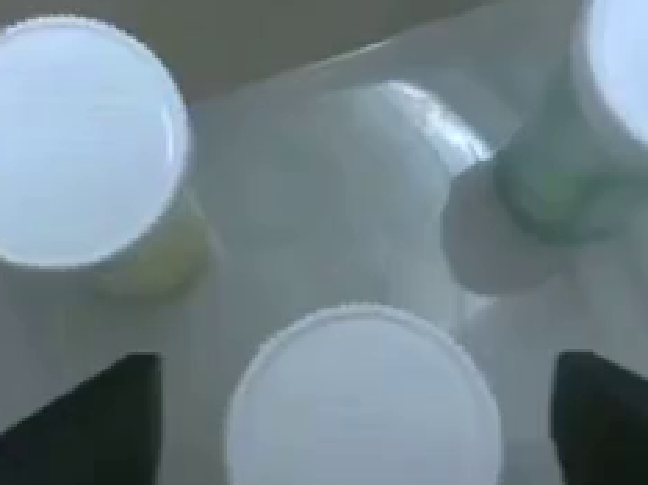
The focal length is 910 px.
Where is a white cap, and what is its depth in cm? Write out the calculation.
Position in the image: (59, 139)
Edges: (59, 18), (59, 267)
Apparent span = 267 - 18 = 249 px
Actual span ≈ 2.7 cm
Depth = focal length × actual span / apparent span = 910 × 2.7 / 249 = 9.9 cm
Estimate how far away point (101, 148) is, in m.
0.096
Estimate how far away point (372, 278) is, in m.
0.148
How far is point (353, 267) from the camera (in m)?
0.149
